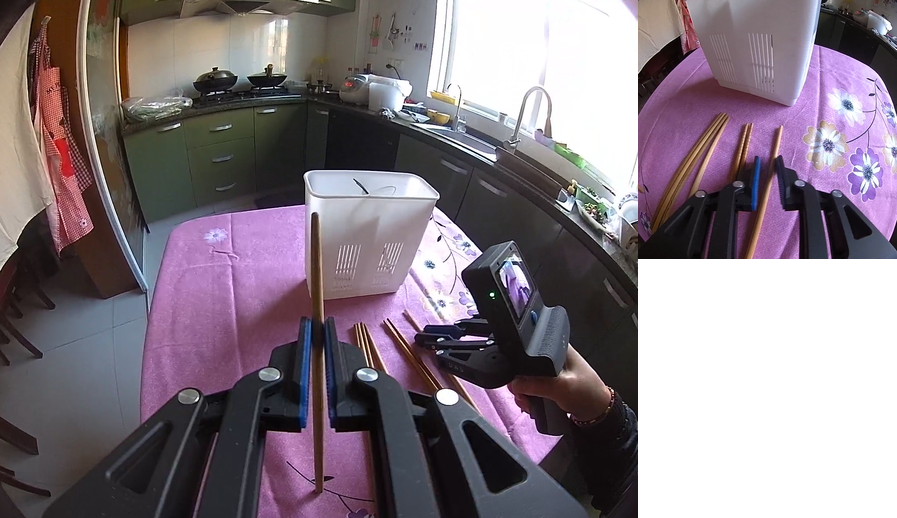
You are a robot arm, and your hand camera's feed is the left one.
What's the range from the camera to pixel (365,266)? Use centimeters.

30.9

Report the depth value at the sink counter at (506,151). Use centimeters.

70.8

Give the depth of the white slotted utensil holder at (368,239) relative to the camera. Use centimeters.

27.8

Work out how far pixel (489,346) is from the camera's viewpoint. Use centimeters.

19.0

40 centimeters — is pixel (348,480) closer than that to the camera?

Yes.

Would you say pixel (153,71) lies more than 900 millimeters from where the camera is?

Yes.

